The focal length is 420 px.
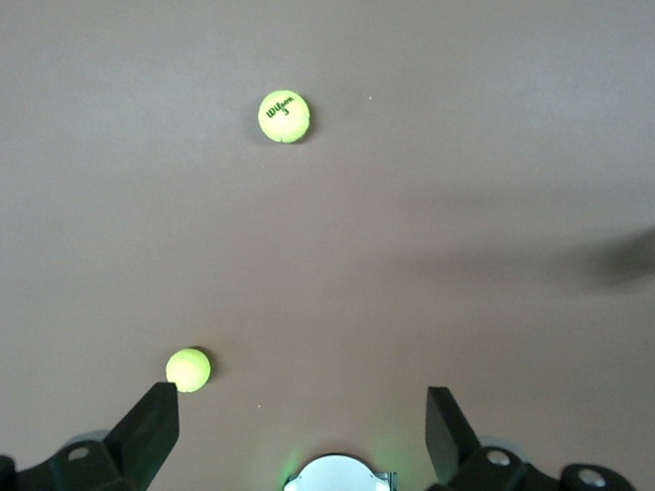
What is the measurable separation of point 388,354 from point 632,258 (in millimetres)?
407

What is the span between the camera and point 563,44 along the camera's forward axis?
58.0 cm

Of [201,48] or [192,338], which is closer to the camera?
[201,48]

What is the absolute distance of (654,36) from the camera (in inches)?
22.65

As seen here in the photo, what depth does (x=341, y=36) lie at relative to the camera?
584 millimetres

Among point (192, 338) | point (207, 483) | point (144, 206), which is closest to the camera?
point (144, 206)

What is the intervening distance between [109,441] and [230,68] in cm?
57.3

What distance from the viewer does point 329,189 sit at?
24.89 inches

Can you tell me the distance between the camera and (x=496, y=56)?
0.585 meters

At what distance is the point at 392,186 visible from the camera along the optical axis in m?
0.629

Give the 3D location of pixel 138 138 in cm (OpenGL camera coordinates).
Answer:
(-27.8, 15.7, -62.1)

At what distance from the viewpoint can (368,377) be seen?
0.701 meters

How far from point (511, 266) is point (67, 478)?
2.143ft

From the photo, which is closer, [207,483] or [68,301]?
[68,301]

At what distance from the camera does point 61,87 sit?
0.607 meters

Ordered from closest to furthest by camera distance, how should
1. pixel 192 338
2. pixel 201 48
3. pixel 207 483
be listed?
pixel 201 48, pixel 192 338, pixel 207 483

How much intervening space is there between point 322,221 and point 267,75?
222 mm

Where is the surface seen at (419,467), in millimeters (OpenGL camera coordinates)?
(162, -395, -739)

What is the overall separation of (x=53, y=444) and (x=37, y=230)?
0.392 metres

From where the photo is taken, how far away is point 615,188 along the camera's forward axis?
622 millimetres

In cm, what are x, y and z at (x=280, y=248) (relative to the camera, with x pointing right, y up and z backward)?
(-7.2, -0.5, -65.4)

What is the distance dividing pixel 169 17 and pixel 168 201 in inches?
10.09

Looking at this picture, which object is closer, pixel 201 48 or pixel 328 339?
pixel 201 48
